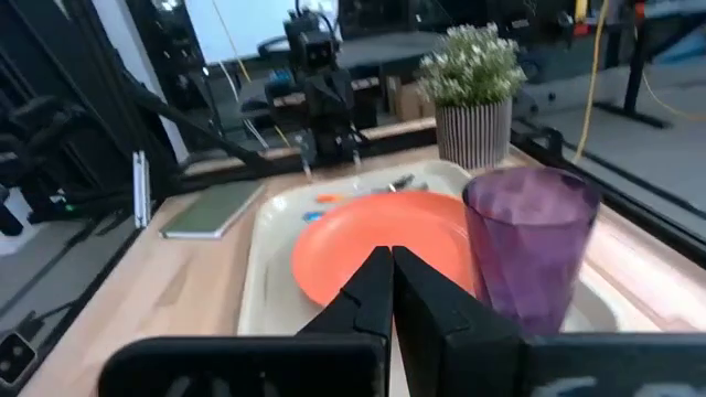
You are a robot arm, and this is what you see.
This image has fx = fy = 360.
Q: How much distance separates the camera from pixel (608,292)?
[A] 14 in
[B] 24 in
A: [A] 14 in
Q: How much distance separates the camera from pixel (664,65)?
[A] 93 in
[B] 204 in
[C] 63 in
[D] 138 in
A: [D] 138 in
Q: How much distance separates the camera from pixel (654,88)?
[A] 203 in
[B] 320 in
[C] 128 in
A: [C] 128 in
